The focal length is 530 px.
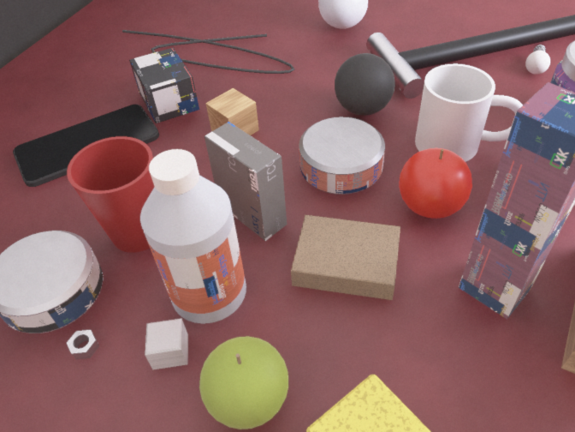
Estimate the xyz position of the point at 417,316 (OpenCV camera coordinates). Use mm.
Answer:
(105, 81, 424)

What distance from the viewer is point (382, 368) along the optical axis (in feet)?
1.301

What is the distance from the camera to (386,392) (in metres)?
0.345

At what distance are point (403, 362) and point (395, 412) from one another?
68mm

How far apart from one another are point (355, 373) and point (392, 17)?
0.541 meters

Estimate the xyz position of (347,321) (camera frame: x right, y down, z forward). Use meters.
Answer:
(0.049, 0.084, 0.425)

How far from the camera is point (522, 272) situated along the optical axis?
37.5 cm

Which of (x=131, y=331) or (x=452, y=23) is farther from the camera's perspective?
(x=452, y=23)

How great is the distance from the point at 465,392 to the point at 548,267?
144 millimetres

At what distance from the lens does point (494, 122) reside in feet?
1.910

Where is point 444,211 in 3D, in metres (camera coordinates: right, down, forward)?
(0.139, -0.004, 0.463)

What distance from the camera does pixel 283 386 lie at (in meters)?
0.353

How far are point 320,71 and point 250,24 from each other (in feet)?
0.515

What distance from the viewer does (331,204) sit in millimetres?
512

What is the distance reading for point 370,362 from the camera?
0.400m

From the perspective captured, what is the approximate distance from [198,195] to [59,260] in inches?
6.30

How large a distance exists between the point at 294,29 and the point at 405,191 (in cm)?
36.9

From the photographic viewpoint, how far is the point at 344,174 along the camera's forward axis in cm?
49.5

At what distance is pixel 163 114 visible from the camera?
60.5 centimetres
